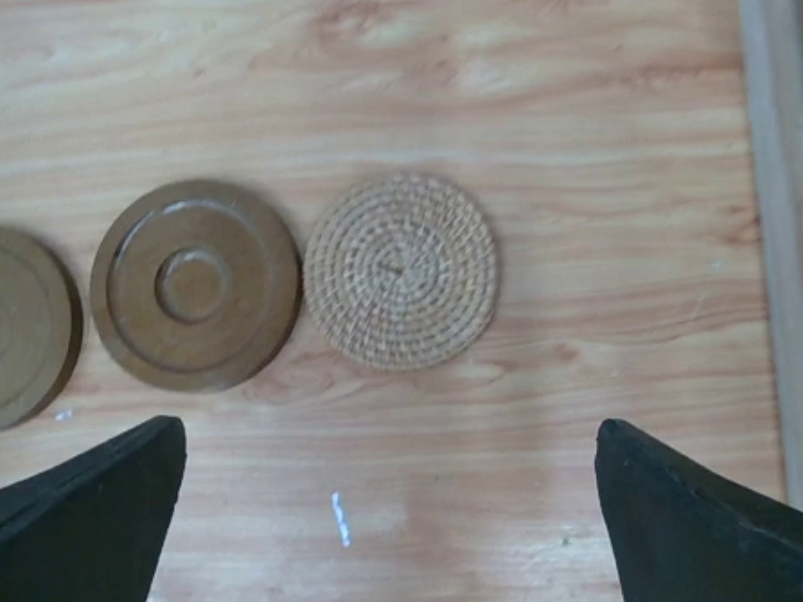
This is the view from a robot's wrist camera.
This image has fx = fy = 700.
Q1. To push the glossy grooved brown disc near (196, 268) aside, should the gripper travel along the right or left part of the frame?
[A] right
[B] left
A1. B

Q2. Would a rule saying the gripper must be to the right of the glossy grooved brown disc near (196, 268), in the camera's view, be satisfied?
[A] yes
[B] no
A2. A

